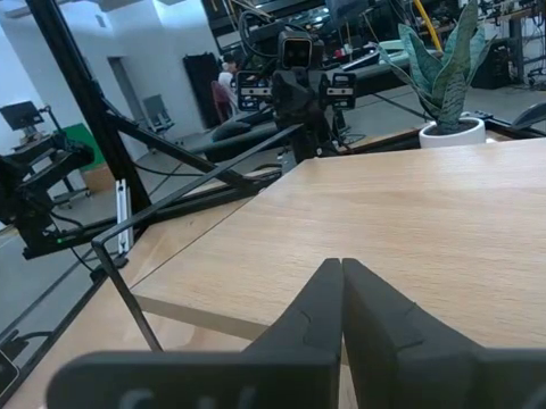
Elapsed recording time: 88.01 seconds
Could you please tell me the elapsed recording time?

The elapsed recording time is 88.01 seconds.

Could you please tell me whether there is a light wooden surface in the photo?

Yes, there is.

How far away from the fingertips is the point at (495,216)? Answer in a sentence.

The point at (495,216) lies roughly 9.7 centimetres from the fingertips.

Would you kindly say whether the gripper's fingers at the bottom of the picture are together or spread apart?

The gripper's fingers are together.

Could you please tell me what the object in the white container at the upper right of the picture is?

It is a plant with thick, pointed green leaves.

